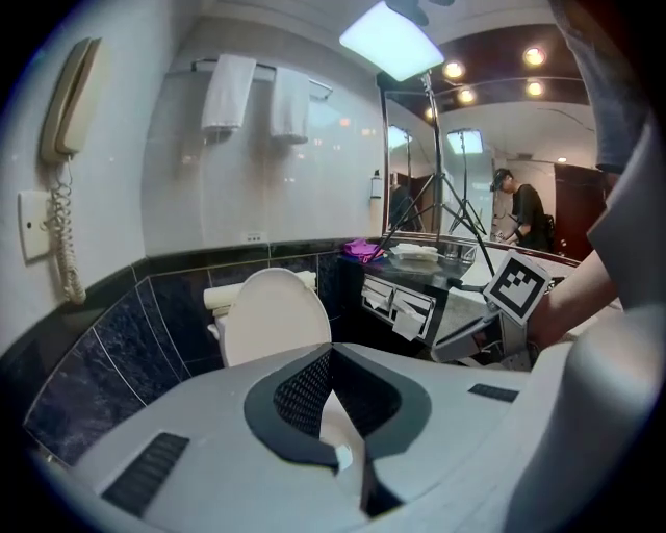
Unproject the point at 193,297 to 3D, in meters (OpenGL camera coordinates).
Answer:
(-0.510, -0.124, -0.473)

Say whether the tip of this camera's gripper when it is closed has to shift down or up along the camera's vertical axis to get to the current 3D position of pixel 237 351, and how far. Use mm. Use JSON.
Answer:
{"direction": "down", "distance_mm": 200}

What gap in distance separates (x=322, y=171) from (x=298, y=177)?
126mm

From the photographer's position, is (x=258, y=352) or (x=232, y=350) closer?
(x=232, y=350)

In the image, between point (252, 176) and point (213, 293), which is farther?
point (252, 176)

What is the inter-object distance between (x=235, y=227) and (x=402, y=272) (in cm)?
64.8

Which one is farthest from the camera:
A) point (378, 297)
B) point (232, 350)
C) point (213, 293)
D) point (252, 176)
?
point (378, 297)

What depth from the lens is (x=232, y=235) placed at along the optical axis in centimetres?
51.8

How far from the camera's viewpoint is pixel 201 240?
1.504 feet

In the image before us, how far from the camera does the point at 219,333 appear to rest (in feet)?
1.409

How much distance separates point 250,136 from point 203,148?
0.176m

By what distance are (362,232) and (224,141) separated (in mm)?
776

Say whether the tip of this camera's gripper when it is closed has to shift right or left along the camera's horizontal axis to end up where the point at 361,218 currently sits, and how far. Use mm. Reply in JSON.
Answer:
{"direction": "right", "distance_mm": 169}

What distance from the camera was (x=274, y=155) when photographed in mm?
527

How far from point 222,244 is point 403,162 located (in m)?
1.217

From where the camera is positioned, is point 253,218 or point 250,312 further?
point 253,218

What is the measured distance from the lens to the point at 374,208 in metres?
0.892

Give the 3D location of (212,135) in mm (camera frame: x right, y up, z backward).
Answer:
(-412, 452, -383)

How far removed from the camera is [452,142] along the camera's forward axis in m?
0.886

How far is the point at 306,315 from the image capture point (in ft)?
1.691

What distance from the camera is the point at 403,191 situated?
1010 mm

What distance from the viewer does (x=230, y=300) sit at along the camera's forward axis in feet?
1.591

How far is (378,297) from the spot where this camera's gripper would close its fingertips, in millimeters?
565

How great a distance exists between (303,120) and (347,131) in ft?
1.078

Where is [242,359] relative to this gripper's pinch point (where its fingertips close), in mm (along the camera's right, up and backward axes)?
(-266, -231, -281)

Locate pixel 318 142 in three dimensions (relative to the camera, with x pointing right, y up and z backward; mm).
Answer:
(-50, 555, -611)

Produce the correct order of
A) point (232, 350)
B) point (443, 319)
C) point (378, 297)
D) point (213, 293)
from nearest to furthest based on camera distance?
point (232, 350), point (443, 319), point (213, 293), point (378, 297)
